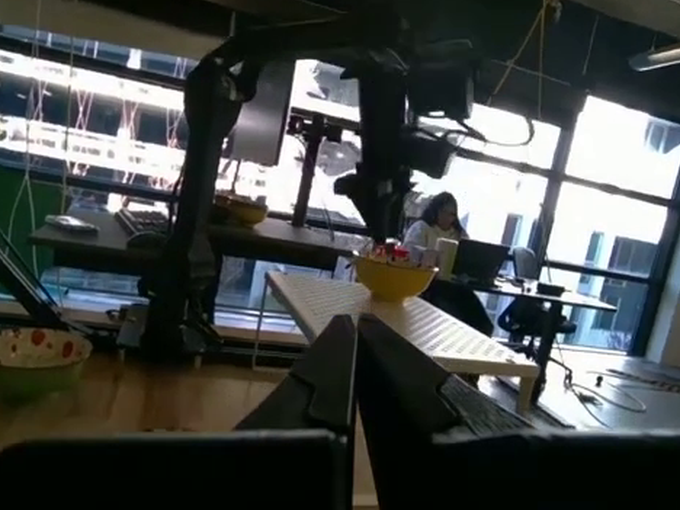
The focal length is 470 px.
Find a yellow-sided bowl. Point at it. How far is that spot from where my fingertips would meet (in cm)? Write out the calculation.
Where the fingertips would meet: pixel (360, 332), depth: about 10.9 cm
Yellow-sided bowl: pixel (394, 282), depth: about 62.7 cm
Ahead = object depth - fingertip depth = 62.7 - 10.9 = 51.8 cm
Right of the fingertips: about 9.6 cm
Down from the fingertips: about 2.2 cm
Total distance = sqrt(ahead^2 + right^2 + down^2) = sqrt(51.8^2 + 9.6^2 + 2.2^2) = 52.7 cm
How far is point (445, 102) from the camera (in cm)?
51.3
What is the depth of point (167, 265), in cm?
67.5
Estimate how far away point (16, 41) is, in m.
2.91
